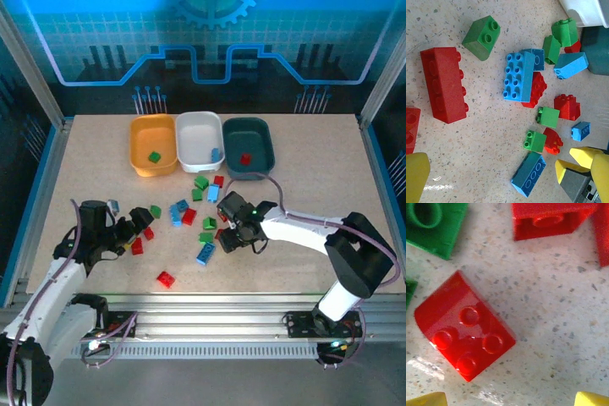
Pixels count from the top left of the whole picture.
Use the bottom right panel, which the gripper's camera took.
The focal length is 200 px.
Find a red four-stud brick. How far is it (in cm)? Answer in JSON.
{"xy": [464, 333], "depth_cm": 9.1}
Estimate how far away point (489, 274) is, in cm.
10.7
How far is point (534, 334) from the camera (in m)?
0.11
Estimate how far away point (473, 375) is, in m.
0.10
